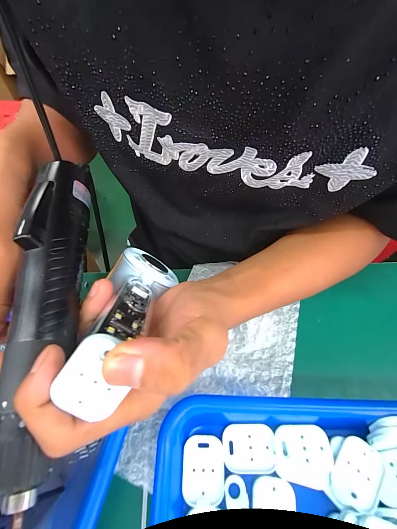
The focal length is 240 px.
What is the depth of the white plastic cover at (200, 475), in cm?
17.6
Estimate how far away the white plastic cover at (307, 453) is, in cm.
17.9
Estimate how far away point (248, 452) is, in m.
0.181
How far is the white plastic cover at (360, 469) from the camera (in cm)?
17.3
